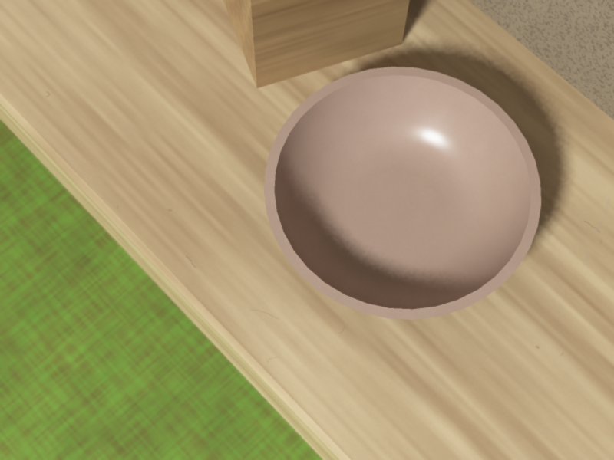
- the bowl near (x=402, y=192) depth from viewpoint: 0.32 m
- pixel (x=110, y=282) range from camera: 1.01 m
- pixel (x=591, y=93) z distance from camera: 0.34 m
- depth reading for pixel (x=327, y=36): 0.33 m
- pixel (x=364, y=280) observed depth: 0.31 m
